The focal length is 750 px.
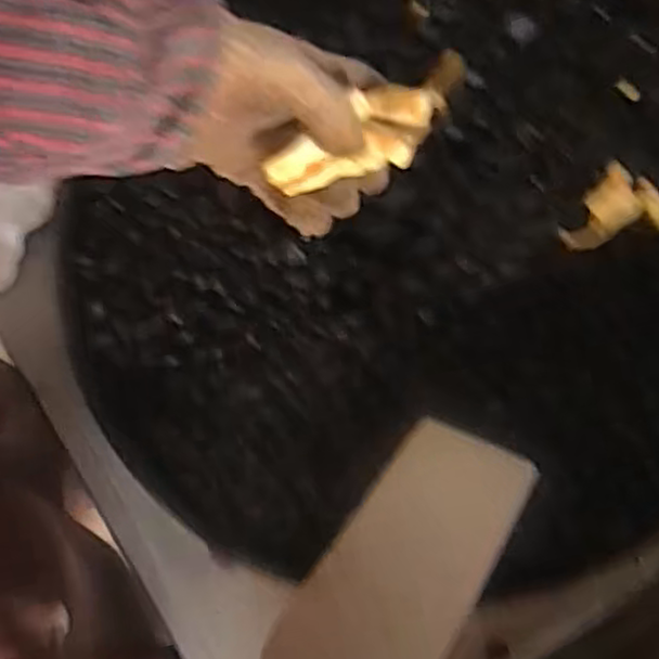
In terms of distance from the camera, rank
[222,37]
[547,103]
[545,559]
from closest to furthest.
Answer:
[222,37] < [545,559] < [547,103]

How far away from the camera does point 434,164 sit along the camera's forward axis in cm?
57.9

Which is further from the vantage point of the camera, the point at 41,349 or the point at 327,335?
the point at 41,349

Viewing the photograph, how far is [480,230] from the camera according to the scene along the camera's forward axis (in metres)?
0.562

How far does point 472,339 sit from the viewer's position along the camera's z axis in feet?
1.770

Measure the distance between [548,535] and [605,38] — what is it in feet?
1.262

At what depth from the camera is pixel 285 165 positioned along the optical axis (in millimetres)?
432

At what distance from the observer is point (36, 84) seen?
1.193 feet

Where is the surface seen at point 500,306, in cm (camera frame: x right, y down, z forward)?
(12.4, -1.5, 54.8)

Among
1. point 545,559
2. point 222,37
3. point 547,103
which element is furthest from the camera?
point 547,103

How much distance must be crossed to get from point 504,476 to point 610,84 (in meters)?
0.331

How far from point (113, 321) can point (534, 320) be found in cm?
31.0

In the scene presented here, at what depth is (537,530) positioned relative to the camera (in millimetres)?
531

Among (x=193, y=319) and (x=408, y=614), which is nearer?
(x=408, y=614)

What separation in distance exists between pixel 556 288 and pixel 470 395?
10.4cm

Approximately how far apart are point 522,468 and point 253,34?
295 mm

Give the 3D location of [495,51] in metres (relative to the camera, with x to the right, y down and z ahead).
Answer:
(0.130, -0.215, 0.601)

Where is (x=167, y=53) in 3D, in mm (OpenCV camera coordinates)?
(-80, -135, 380)

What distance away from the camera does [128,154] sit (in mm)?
411

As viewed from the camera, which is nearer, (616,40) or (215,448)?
(215,448)

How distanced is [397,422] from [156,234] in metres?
0.232

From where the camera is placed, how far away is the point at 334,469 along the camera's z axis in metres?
0.532

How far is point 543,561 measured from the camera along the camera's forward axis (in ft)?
1.740
